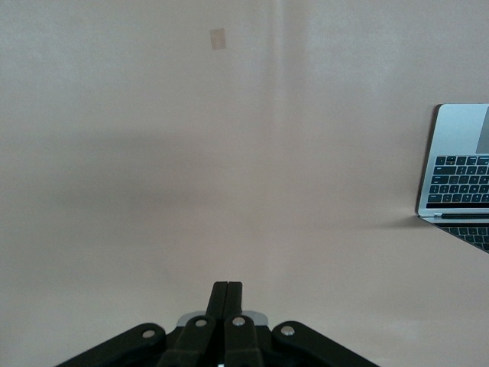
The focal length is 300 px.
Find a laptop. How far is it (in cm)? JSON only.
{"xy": [454, 187], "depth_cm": 55.5}
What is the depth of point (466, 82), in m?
0.498
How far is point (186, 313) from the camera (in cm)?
65.9
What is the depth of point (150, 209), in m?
0.576
